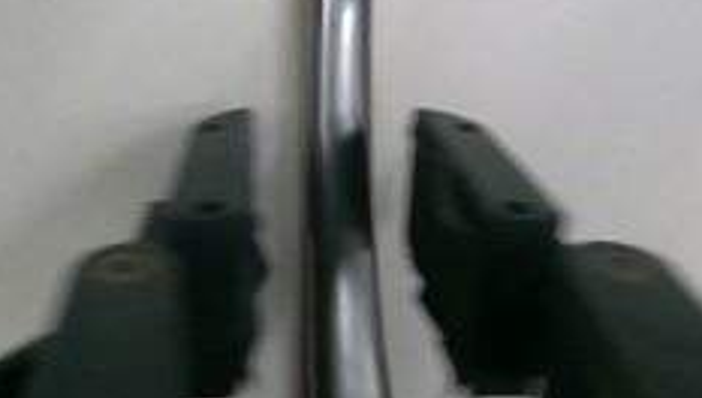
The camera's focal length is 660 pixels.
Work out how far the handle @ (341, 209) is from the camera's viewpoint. 103mm
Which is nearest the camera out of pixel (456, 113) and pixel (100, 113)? pixel (100, 113)
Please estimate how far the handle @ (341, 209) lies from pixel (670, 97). 83mm
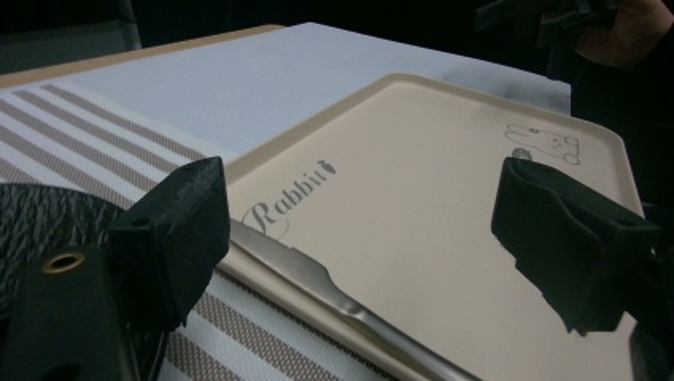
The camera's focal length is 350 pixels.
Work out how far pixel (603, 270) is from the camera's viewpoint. 68mm
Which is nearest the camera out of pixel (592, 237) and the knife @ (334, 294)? pixel (592, 237)
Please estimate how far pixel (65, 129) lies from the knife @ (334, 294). 271mm
